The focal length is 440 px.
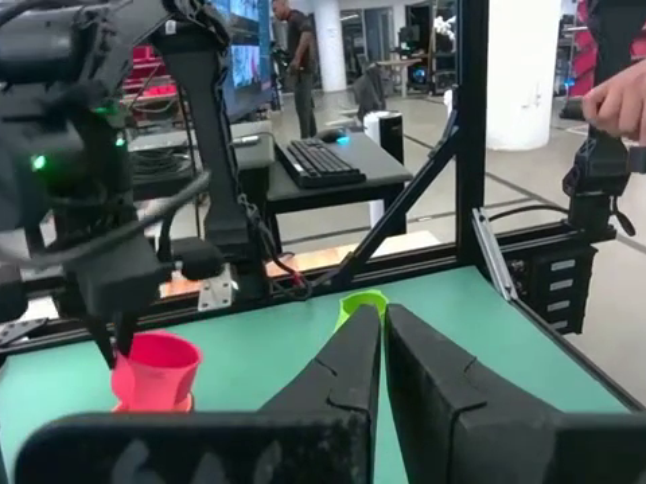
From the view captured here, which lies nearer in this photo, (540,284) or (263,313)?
(263,313)

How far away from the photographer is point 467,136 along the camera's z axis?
0.639 m

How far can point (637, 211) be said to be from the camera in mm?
2891

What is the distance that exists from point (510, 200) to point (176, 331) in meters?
3.046

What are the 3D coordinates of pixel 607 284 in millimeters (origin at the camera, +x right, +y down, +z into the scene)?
(1451, 216, 2143)

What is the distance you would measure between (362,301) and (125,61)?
41.5 centimetres

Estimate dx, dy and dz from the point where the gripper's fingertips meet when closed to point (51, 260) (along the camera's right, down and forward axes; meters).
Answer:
(-0.193, -0.008, 0.183)

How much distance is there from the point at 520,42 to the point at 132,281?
4.311 m

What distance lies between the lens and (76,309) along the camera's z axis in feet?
1.100

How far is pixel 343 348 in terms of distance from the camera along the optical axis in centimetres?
7.8

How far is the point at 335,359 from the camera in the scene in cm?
7.4

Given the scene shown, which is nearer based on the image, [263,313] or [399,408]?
[399,408]

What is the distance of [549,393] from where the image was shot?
0.456 metres

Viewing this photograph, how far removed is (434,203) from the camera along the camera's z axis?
2.960 m

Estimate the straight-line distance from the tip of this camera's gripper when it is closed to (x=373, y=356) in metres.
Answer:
0.034

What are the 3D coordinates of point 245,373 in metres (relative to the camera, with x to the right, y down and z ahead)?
(-0.096, 0.164, 0.546)

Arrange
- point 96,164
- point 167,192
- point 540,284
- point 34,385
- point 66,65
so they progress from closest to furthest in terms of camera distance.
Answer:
1. point 66,65
2. point 96,164
3. point 34,385
4. point 540,284
5. point 167,192

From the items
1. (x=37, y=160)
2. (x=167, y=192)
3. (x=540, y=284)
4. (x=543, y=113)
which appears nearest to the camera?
(x=37, y=160)

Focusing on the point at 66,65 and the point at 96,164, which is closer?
the point at 66,65

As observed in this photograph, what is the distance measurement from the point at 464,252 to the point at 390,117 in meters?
1.250

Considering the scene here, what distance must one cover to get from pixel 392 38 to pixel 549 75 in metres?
1.676

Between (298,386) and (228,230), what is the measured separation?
0.557m

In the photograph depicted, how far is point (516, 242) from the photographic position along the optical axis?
0.756 m

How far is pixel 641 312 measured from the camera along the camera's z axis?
1.902 m

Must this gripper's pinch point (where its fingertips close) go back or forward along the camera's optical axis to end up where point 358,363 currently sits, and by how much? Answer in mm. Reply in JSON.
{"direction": "back", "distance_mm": 37}

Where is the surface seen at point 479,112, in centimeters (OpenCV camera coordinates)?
(22.8, -18.9, 62.4)

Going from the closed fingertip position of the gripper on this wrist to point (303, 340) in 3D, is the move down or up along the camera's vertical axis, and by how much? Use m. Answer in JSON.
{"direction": "down", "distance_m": 0.114}
